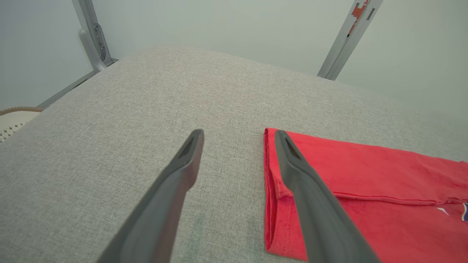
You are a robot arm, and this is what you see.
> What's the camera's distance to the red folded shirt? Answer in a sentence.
That's 18.6 cm.
